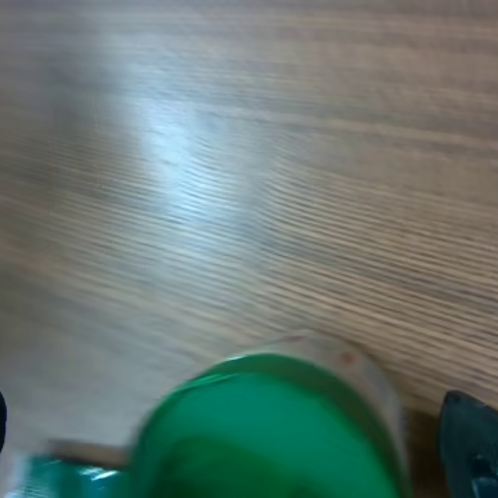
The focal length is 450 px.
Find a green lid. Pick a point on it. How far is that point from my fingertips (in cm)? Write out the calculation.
Where the fingertips would meet: at (220, 412), depth ≈ 9.5 cm
Green lid: at (267, 430), depth ≈ 9.7 cm
Forward = object depth − fingertip depth = 9.7 − 9.5 = 0.2 cm
Right of the fingertips ≈ 1.0 cm
Down from the fingertips ≈ 0.5 cm
Straight-line distance = √(forward² + right² + down²) = √(0.2² + 1.0² + 0.5²) = 1.1 cm
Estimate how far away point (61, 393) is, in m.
0.218
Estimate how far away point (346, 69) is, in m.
0.180
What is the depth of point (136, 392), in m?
0.204
